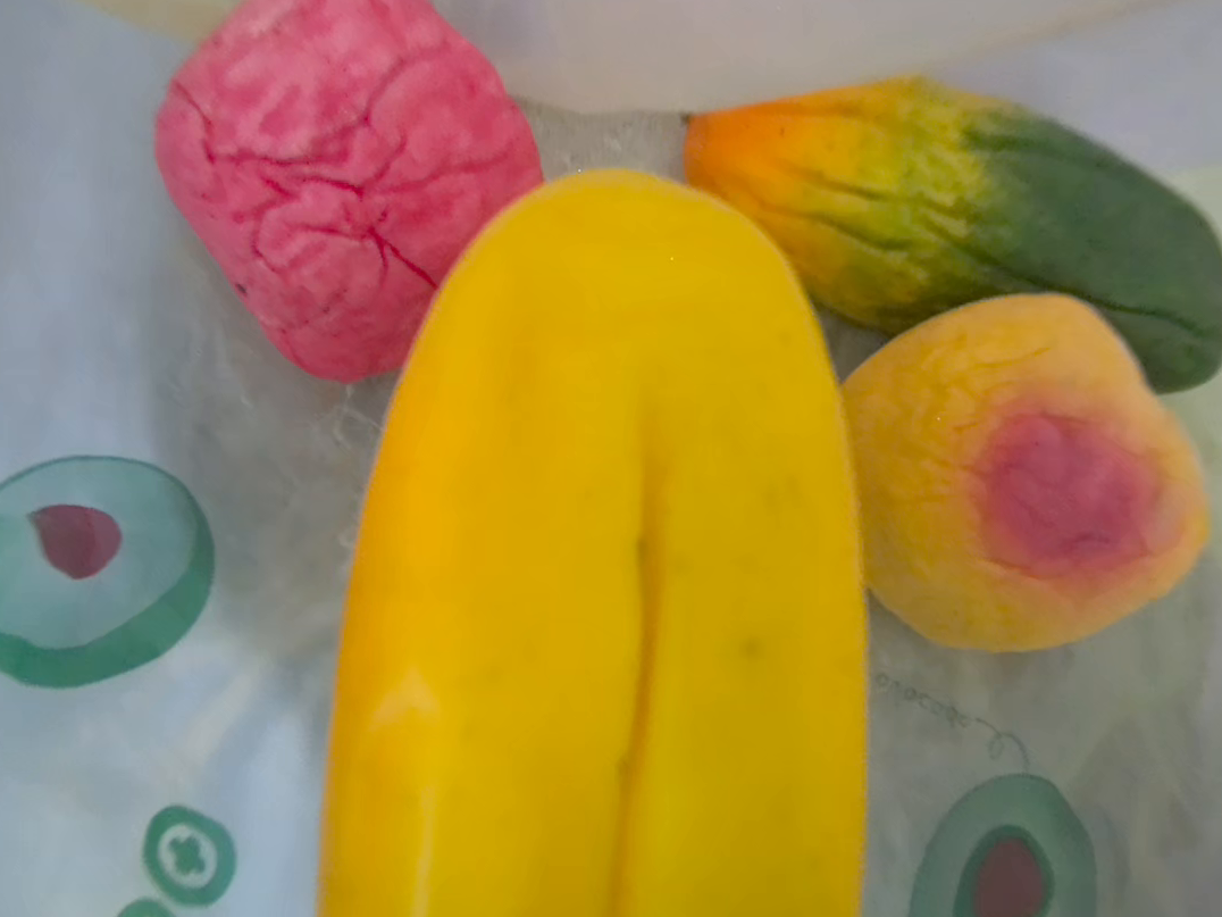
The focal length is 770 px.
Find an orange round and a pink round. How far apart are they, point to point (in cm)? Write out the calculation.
Orange round: pixel (1029, 474), depth ≈ 13.4 cm
Pink round: pixel (344, 167), depth ≈ 13.1 cm
Gap across the image ≈ 12.9 cm
Depth gap = 13.4 − 13.1 = 0.3 cm
Total distance = √(gap across the image² + depth gap²) = √(12.9² + 0.3²) = 12.9 cm
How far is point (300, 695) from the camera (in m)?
0.165
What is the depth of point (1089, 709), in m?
0.184
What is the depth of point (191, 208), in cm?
13.5
